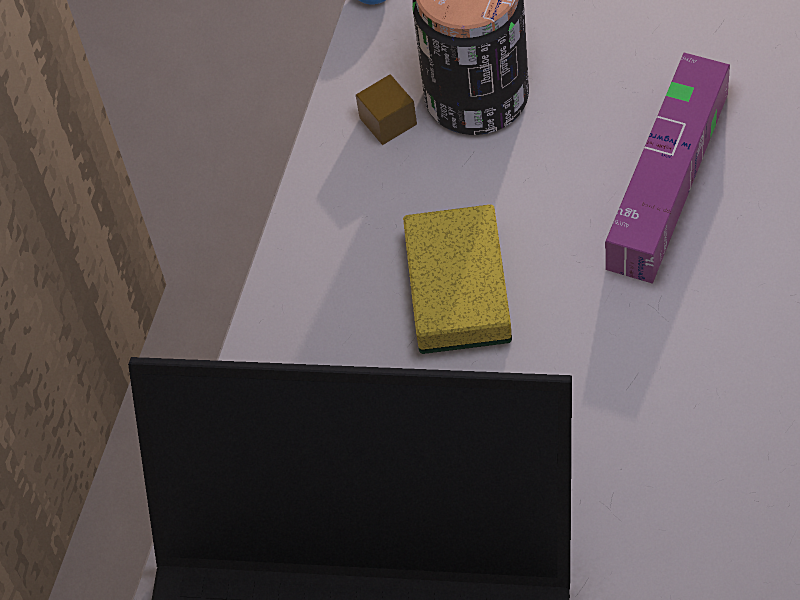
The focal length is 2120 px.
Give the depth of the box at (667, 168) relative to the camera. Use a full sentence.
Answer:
The box at (667, 168) is at a depth of 167 cm.
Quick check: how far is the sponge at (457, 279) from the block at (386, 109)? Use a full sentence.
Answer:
The segment joining the sponge at (457, 279) and the block at (386, 109) has a length of 17 cm.
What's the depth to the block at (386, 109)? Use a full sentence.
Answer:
The block at (386, 109) lies at roughly 174 cm from the camera.
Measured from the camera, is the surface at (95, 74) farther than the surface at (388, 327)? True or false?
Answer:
True
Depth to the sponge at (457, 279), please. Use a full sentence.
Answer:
The z-distance from the camera to the sponge at (457, 279) is 165 cm.
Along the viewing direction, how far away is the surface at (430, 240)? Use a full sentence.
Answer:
The depth of the surface at (430, 240) is 167 cm.
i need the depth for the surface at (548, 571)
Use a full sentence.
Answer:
The surface at (548, 571) sits 153 cm from the camera.
